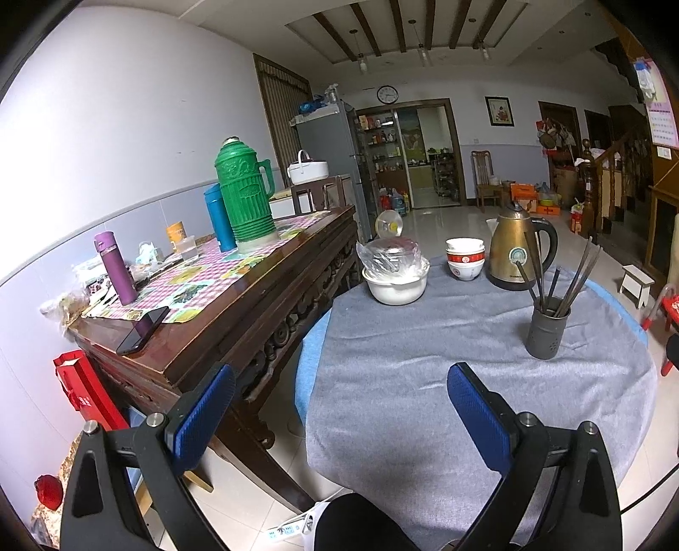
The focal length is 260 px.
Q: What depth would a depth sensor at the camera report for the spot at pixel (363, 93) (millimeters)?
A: 3719
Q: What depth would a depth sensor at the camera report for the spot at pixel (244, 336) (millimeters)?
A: 448
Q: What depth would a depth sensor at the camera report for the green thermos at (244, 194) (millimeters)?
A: 639
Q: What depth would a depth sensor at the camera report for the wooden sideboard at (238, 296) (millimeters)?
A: 435
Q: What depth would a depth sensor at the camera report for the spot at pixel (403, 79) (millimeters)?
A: 3384
